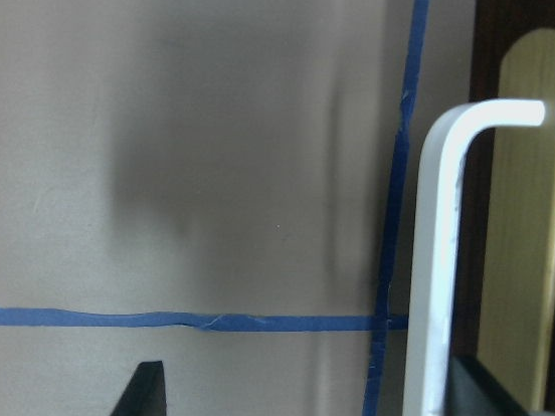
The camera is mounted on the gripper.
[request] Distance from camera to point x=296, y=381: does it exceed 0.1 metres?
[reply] yes
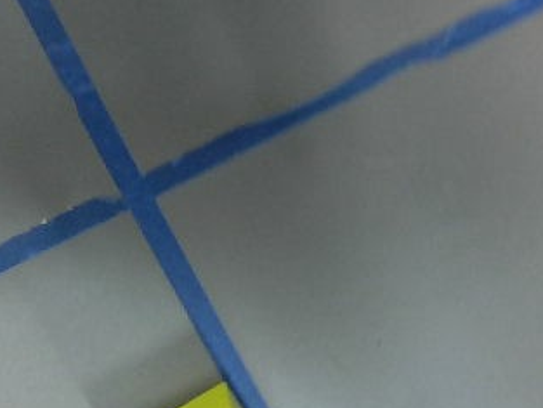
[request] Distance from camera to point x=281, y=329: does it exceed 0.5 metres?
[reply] no
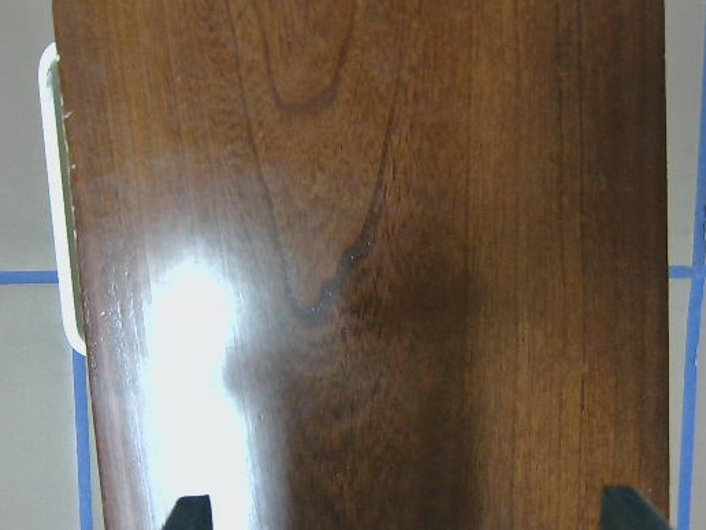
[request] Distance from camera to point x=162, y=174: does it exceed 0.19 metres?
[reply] yes
